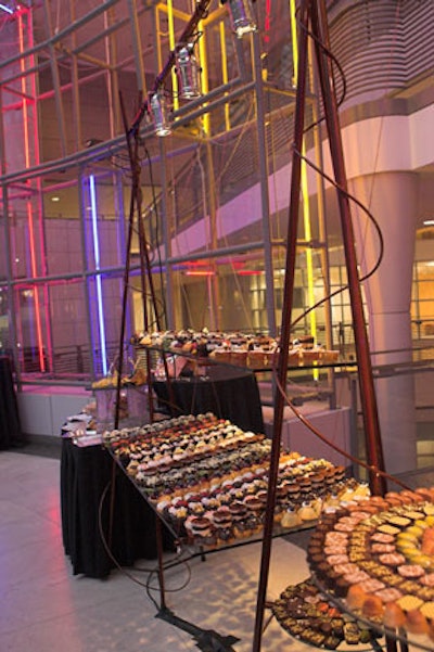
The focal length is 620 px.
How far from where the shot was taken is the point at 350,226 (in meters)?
1.57

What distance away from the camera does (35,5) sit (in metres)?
7.88

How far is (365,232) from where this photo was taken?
19.0ft

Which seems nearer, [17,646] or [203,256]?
[17,646]

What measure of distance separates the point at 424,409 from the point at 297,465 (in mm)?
2131

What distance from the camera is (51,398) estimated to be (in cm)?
729

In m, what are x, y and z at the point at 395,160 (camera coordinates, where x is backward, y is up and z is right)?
(-5.68, 1.53, 1.64)

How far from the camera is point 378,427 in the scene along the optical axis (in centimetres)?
158

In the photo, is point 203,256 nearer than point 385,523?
No

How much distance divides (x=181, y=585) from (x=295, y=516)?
1.62 metres

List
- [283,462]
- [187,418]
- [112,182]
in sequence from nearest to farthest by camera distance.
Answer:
[283,462] → [187,418] → [112,182]

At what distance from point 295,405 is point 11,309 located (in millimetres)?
5116

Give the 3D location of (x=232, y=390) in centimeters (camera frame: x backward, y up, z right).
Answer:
(-402, -42, 10)

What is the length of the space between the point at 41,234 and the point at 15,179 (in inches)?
31.4

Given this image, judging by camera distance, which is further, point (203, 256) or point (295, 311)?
point (295, 311)

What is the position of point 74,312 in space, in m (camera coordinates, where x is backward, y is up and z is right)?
(-8.10, 0.17, -1.88)

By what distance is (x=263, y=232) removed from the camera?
446 cm

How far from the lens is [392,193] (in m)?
5.82

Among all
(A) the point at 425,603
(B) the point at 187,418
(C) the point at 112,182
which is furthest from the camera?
(C) the point at 112,182

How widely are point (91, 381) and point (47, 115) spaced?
3.78m

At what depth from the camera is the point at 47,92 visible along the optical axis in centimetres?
825

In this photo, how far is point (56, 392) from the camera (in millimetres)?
7465

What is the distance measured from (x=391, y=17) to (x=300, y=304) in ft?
10.5
